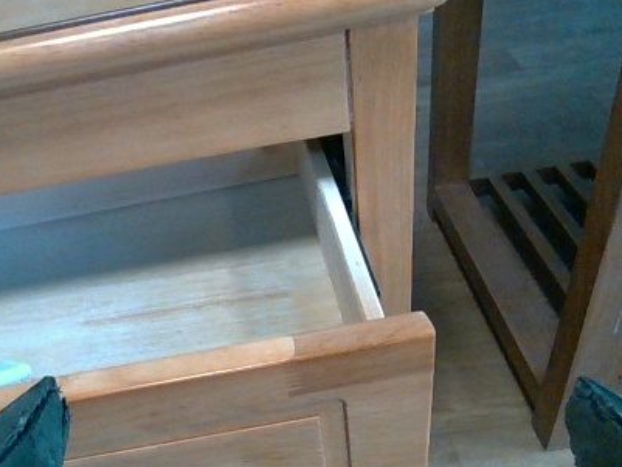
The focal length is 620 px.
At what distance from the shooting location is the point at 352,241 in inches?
14.44

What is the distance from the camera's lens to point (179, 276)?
1.529 feet

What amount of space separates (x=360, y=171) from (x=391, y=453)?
0.176m

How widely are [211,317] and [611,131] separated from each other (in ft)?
1.026

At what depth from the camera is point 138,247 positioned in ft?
1.632

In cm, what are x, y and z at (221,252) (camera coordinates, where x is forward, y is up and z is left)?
(48.4, -1.5, 7.1)

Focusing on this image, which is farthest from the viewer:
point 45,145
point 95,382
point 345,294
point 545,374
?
point 545,374

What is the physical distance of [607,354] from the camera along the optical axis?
0.580 meters

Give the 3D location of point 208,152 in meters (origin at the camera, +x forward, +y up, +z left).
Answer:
(0.370, 0.048, 0.062)

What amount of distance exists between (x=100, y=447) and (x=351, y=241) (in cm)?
17.9

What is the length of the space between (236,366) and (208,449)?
0.186ft

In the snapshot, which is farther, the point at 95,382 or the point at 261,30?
the point at 261,30

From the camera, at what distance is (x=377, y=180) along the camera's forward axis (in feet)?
1.342

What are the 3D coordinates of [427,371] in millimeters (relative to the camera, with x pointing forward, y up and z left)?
(274, -61, -50)

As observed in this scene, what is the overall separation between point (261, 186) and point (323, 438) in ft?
0.954

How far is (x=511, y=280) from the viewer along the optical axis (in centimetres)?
78.7

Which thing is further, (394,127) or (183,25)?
(394,127)

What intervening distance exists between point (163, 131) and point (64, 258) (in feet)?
0.661

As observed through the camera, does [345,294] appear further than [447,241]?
No

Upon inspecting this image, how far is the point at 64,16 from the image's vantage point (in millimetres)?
315

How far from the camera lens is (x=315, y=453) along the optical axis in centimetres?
30.0

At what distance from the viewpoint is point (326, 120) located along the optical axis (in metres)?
0.374

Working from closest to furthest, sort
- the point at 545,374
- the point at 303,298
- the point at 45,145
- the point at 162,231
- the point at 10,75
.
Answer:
the point at 10,75 < the point at 45,145 < the point at 303,298 < the point at 162,231 < the point at 545,374
